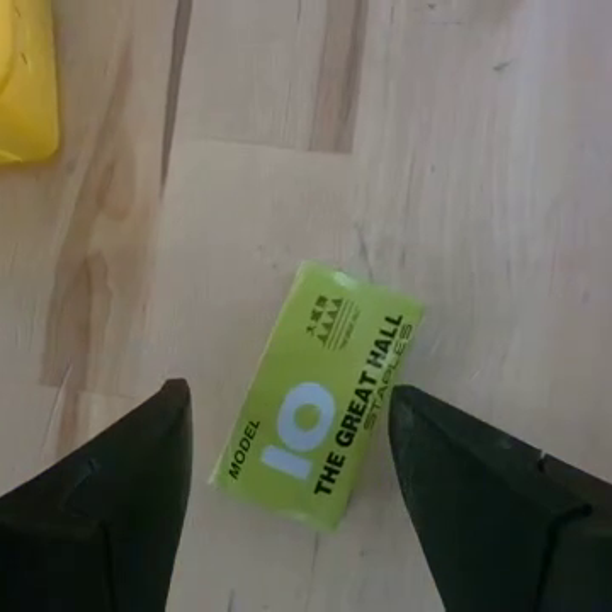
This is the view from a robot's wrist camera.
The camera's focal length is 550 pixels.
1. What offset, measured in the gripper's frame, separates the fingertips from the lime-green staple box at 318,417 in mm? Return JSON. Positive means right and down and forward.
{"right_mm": 6, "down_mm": 7, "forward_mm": 8}
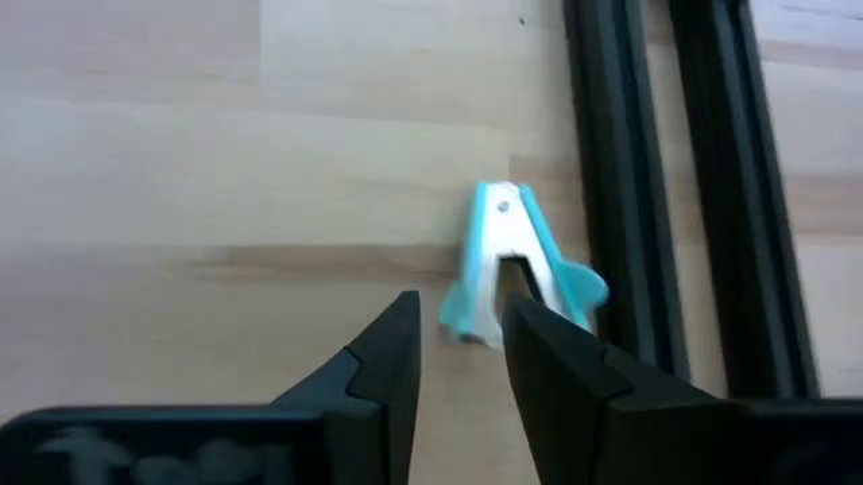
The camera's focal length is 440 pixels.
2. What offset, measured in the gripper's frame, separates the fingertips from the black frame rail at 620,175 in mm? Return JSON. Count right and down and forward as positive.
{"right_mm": 62, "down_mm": -20, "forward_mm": 67}
